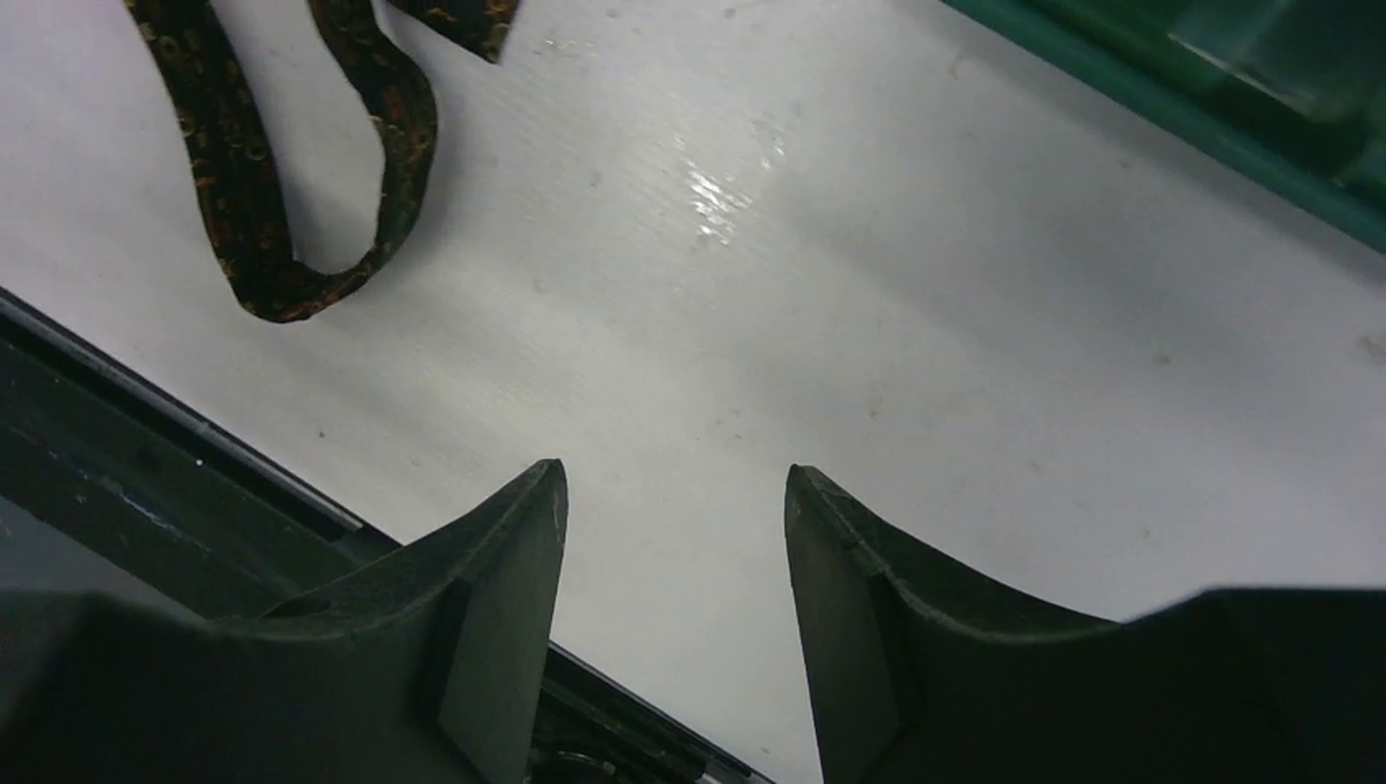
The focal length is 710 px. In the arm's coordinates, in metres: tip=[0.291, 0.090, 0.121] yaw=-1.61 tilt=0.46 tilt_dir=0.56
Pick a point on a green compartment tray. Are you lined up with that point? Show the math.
Green compartment tray: at (1254, 74)
Spot straight below the gripper: (764, 295)
Offset right in the picture ~ 0.122 m
Offset up in the picture ~ 0.074 m
Picture right, in the arm's axes = (cos(yaw), sin(yaw)) = (cos(-1.61), sin(-1.61)) = (-0.039, -0.999)
Picture up, in the arm's axes = (-sin(yaw), cos(yaw)) = (0.999, -0.039)
Move = offset right * picture right + offset up * picture up = 0.122 * (-0.039, -0.999) + 0.074 * (0.999, -0.039) = (0.069, -0.125) m
Goal = tip + move = (0.291, 0.090) + (0.069, -0.125) = (0.360, -0.035) m
Length of the move = sqrt(0.069**2 + (-0.125)**2) = 0.143 m
Lined up (within 0.02 m)? 0.143 >= 0.02, so no
